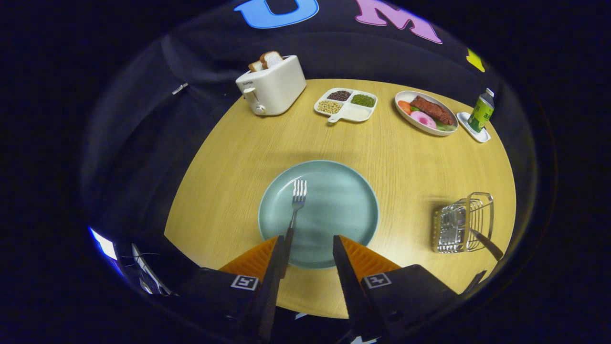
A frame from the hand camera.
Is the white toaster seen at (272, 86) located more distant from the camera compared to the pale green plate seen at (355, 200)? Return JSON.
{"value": true}
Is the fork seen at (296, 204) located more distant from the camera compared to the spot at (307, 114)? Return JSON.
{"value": false}
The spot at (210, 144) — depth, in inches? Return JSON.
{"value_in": 18}
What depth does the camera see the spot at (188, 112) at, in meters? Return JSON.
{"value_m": 0.57}
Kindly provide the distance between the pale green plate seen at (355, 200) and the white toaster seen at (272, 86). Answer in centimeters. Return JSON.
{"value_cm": 38}
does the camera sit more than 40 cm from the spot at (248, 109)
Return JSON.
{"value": true}
